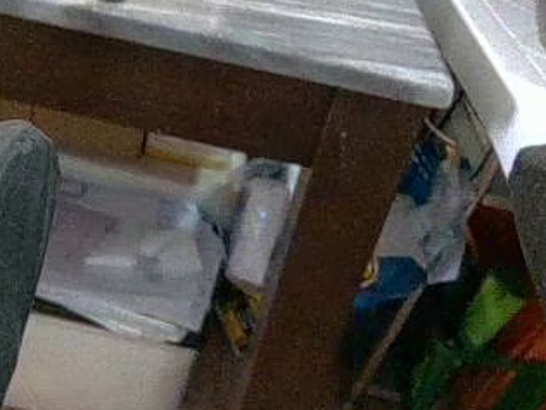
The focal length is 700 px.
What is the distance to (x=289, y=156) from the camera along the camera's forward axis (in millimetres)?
512

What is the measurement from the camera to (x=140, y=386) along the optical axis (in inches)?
38.86

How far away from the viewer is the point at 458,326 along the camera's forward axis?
106.1cm

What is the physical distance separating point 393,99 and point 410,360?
2.516 feet

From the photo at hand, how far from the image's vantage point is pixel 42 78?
0.487 meters

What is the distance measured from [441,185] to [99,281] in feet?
1.496

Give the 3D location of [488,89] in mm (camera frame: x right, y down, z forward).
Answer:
(158, -86, 526)

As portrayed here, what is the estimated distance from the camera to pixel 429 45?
50.4 centimetres

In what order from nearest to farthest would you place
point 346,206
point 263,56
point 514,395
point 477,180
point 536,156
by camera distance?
point 536,156 < point 263,56 < point 346,206 < point 477,180 < point 514,395

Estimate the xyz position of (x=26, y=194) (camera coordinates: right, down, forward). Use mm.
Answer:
(-31, -1, 89)

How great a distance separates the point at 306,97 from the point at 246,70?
0.046m

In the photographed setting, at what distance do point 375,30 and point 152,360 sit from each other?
60.3 cm

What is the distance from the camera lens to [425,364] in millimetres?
1080

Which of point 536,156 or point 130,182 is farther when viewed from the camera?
point 130,182

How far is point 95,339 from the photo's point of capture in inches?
36.89

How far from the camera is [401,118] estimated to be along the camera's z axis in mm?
476

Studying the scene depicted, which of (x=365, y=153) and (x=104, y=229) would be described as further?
(x=104, y=229)

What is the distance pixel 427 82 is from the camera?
453mm

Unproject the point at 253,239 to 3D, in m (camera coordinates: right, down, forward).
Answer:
(-0.029, 0.046, 1.005)

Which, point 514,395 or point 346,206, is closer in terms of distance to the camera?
point 346,206

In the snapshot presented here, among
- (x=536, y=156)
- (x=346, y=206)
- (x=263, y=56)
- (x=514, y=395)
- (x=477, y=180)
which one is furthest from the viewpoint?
(x=514, y=395)

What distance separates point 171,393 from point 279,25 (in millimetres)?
664

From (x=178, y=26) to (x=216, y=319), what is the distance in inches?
33.03
